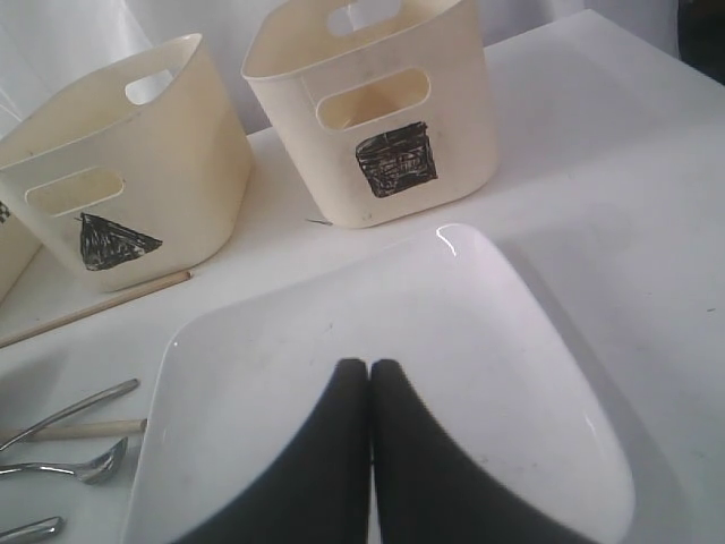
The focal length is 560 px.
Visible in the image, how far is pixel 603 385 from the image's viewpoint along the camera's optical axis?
0.285 metres

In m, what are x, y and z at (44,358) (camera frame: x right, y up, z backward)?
(-0.273, -0.094, -0.487)

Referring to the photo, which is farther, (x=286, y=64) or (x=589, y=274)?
(x=286, y=64)

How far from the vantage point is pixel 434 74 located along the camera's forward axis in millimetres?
369

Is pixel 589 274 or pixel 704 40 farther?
pixel 704 40

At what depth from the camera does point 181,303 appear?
48.1 centimetres

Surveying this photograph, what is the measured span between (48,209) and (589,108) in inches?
18.96

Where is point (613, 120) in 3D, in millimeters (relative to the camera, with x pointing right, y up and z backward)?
(209, 107, -467)

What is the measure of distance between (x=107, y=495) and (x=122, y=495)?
0.012 meters

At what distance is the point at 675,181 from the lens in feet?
1.257

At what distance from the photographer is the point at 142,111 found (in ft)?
1.400

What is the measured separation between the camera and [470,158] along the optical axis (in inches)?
16.76

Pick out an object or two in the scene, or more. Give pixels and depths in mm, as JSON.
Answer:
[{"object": "white plate", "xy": [475, 329], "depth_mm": 341}]

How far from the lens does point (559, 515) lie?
24.5 cm

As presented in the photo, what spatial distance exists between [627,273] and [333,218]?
228mm

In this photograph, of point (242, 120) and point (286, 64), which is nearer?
point (286, 64)

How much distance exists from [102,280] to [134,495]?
10.57 inches

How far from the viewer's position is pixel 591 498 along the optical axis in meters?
0.245
